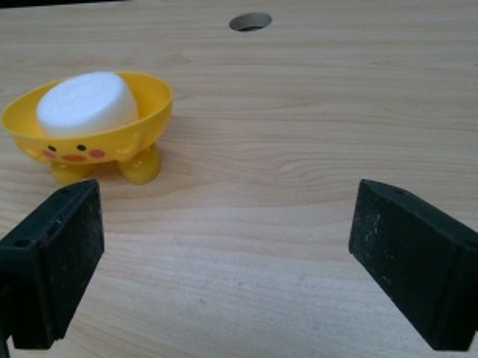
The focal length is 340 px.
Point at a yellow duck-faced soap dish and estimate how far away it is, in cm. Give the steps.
Position in the image: (105, 128)
Opposite edges: (5, 129), (165, 126)
Span in pixels = √((165 − 5)² + (129 − 126)²) = 160 px
True span ≈ 11.0 cm
Distance from the camera = focal length × true span / span in pixels = 340 × 11.0 / 160 = 23.4 cm
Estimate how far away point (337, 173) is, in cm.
22.6
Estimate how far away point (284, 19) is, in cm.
38.6
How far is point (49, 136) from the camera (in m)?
0.218
